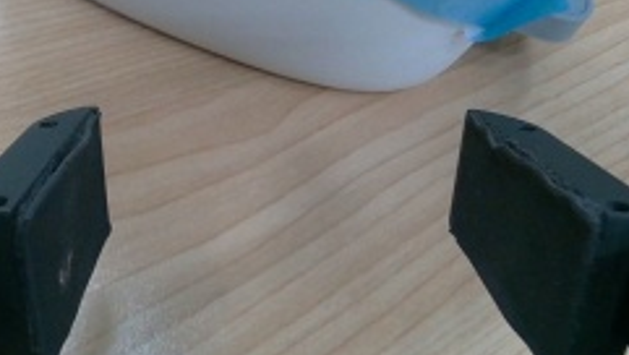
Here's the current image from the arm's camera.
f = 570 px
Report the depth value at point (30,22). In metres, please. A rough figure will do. Approximately 0.16 metres
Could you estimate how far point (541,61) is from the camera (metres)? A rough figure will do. Approximately 0.23 metres
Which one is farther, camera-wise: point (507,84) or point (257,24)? Point (507,84)
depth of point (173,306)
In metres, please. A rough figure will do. Approximately 0.13 metres
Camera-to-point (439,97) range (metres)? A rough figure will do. Approximately 0.20 metres
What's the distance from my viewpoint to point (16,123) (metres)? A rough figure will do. Approximately 0.14 metres
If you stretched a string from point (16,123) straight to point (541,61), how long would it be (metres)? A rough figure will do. Approximately 0.19 metres
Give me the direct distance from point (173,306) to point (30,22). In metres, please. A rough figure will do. Approximately 0.10 metres
